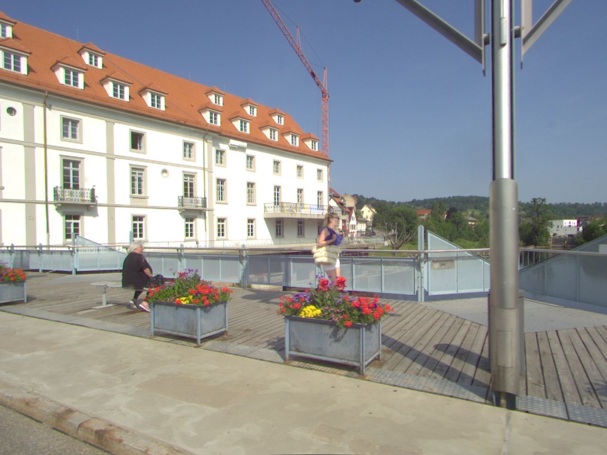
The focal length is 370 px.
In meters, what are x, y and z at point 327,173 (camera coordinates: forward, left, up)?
(48.34, -3.12, 6.69)

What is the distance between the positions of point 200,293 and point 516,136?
13.1 feet

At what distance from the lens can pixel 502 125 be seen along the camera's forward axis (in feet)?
9.51

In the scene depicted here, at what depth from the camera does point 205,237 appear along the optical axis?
3394 centimetres

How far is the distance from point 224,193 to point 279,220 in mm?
7533

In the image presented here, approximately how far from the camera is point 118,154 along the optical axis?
93.6 ft

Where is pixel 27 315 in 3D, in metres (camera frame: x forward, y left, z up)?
(6.73, 4.89, -1.51)

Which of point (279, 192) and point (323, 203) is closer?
point (279, 192)

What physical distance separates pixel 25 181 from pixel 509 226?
28.8 m

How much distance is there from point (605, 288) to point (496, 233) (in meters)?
4.75

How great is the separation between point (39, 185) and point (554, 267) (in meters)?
28.4

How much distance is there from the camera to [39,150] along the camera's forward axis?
24.8 meters

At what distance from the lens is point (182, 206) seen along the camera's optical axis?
31.8m

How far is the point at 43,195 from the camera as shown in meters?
24.9

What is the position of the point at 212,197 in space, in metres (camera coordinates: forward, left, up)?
(34.60, 8.36, 2.62)

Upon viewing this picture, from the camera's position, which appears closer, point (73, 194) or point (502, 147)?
point (502, 147)

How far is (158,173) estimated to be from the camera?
3080 centimetres

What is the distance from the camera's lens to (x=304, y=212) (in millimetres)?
44790

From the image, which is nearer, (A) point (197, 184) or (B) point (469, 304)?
(B) point (469, 304)

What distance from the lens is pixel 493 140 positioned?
9.68ft

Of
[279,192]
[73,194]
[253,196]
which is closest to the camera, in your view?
[73,194]

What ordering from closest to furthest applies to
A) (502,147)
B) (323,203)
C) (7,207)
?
1. (502,147)
2. (7,207)
3. (323,203)

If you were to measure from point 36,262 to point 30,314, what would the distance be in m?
9.94
